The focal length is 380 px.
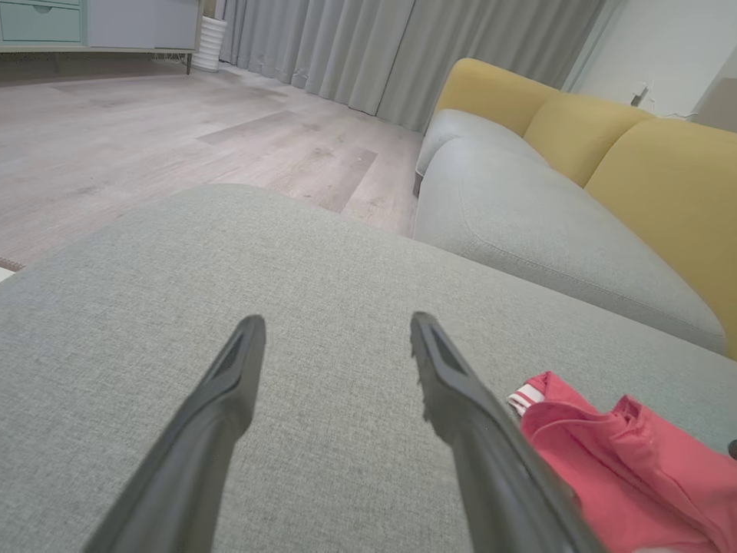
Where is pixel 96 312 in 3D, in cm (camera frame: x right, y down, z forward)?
(-17.5, 2.3, 22.4)

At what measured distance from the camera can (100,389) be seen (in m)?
0.182

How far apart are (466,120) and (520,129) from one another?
0.682 m

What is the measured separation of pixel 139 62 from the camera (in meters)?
2.482

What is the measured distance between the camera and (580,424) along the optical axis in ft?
0.698

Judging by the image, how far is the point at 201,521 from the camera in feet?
0.191

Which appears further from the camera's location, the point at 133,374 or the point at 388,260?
the point at 388,260

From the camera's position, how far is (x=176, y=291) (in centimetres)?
26.0

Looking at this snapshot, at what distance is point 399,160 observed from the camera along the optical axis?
96.10 inches

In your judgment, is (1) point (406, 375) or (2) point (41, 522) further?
(1) point (406, 375)

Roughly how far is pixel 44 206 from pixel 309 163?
44.74 inches

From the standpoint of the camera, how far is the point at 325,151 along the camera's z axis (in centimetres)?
207.1

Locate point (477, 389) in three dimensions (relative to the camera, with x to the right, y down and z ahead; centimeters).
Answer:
(2.2, 2.3, 7.7)

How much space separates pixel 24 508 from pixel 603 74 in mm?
3341

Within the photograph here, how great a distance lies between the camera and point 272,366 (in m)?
0.228

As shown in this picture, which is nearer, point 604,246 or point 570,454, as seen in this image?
point 570,454

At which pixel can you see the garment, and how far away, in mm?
(611, 452), 201 mm

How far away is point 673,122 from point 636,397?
1420 mm
